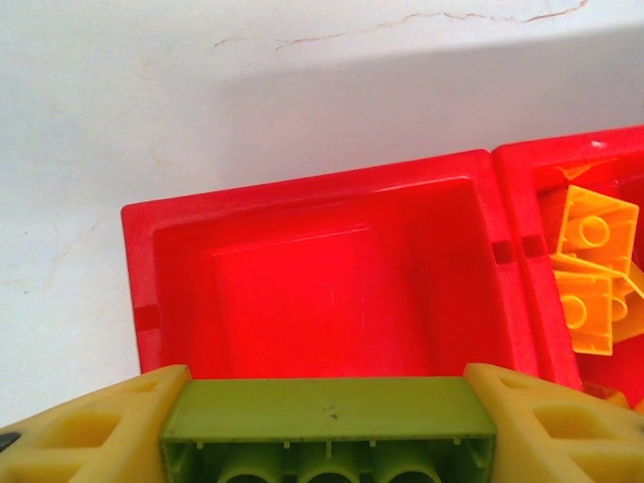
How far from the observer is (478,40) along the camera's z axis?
0.711 feet

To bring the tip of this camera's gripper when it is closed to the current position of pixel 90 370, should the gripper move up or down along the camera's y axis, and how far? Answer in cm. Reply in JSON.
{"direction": "down", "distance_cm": 2.6}

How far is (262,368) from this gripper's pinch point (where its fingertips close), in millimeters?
103

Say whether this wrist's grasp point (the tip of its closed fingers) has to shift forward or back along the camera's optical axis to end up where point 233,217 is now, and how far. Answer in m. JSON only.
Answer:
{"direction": "forward", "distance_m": 0.035}

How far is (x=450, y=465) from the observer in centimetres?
7.7

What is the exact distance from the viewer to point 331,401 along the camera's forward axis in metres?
0.075

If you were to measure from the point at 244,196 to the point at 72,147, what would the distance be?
12.8 centimetres

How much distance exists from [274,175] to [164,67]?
80 millimetres

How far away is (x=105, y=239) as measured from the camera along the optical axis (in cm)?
19.2

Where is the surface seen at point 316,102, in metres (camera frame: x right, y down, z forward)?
(-0.003, -0.073, 0.207)

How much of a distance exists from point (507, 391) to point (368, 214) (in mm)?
104

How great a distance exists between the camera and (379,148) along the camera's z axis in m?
0.207

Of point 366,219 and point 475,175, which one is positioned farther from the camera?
point 366,219

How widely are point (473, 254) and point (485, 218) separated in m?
0.016

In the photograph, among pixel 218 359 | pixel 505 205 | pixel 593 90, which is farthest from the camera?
pixel 593 90

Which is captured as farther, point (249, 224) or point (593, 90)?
point (593, 90)

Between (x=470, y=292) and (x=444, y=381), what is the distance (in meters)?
0.070

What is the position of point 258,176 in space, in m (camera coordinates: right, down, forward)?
(-0.033, -0.033, 0.201)

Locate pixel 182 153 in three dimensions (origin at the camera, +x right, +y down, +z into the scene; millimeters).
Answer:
(-71, -44, 199)

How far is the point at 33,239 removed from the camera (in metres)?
0.190

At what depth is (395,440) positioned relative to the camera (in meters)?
0.073

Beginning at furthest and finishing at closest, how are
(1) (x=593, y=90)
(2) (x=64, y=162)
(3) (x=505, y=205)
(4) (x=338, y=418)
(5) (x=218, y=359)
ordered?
(1) (x=593, y=90), (2) (x=64, y=162), (5) (x=218, y=359), (3) (x=505, y=205), (4) (x=338, y=418)

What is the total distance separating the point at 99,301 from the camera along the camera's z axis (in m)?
0.189

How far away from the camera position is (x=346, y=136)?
20.6 centimetres

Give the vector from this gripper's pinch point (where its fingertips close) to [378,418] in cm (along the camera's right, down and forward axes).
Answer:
(0.9, -0.3, -2.2)

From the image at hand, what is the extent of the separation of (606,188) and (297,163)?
0.530 ft

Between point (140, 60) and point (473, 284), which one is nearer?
point (473, 284)
